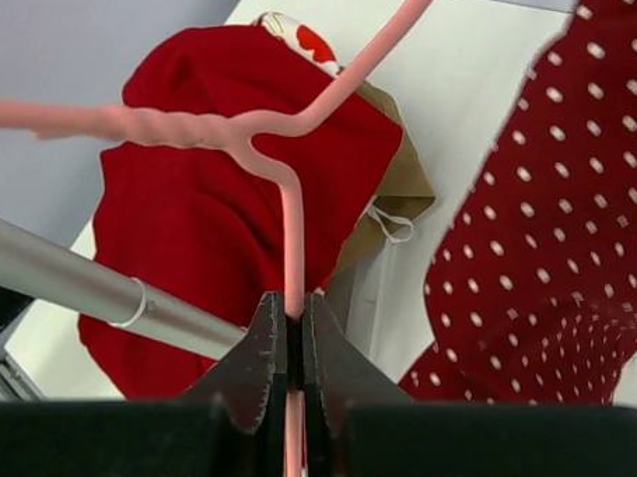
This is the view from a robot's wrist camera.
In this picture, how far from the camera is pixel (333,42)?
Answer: Approximately 0.727m
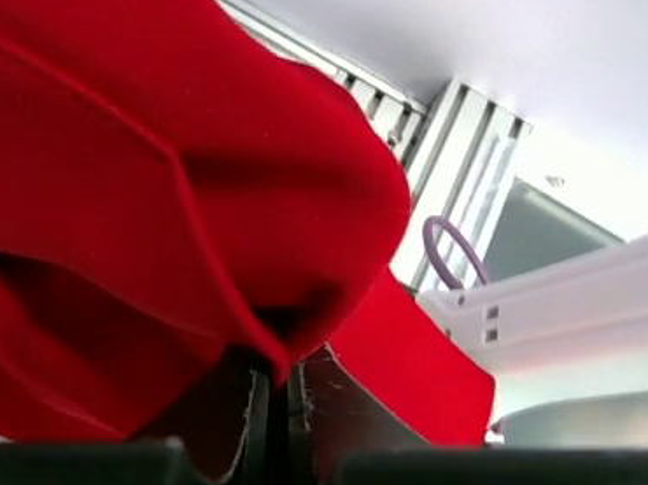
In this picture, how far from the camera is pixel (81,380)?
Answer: Approximately 0.140m
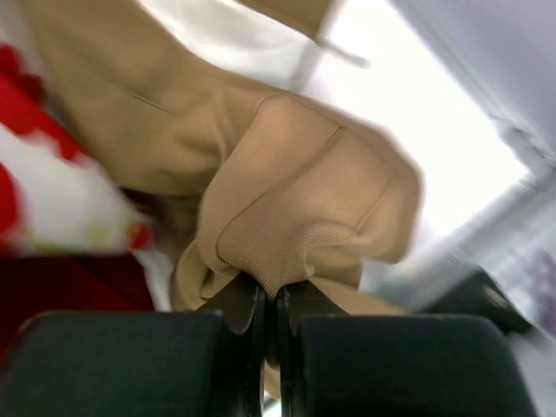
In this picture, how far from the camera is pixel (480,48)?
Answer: Approximately 0.443m
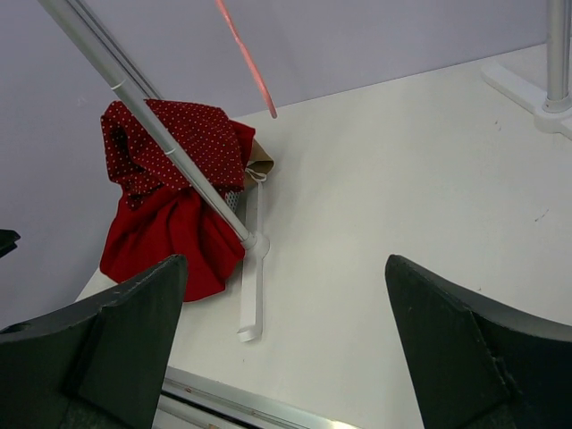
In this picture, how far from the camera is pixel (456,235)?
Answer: Approximately 0.487m
